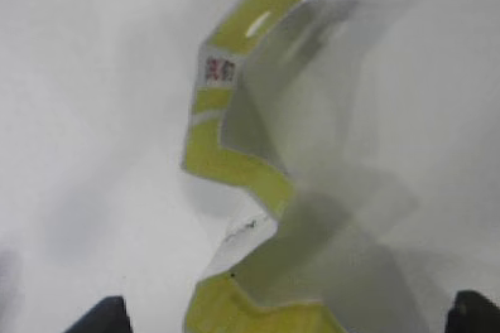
Only counting the approach direction, the waste paper at column 288, row 245 is forward of the fingertip plane by 4 cm.
